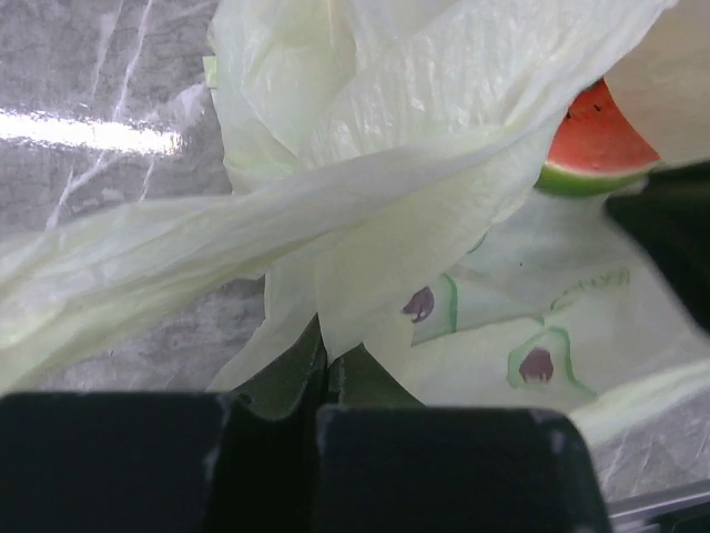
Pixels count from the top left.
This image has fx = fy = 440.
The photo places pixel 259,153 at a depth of 20 centimetres.
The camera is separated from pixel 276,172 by 19 centimetres.
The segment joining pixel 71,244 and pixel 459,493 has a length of 21 centimetres.
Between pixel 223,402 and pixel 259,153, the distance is 18 centimetres.
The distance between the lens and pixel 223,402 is 4 centimetres.
